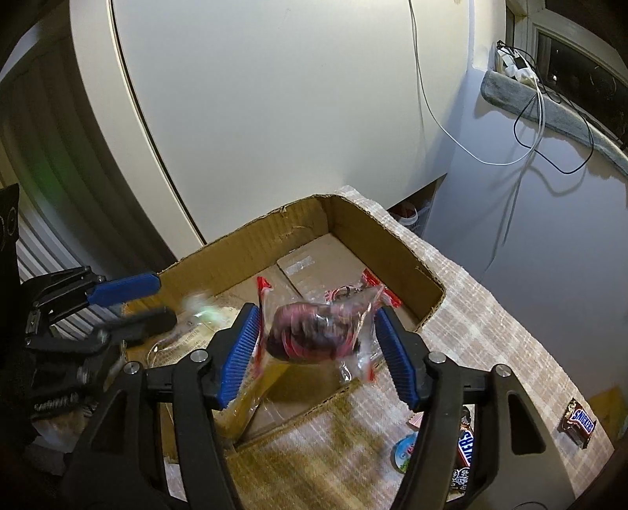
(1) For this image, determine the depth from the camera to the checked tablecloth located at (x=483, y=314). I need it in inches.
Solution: 8.3 inches
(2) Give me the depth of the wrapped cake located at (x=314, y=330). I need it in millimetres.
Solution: 107 millimetres
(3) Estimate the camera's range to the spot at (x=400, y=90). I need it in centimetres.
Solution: 32.0 centimetres
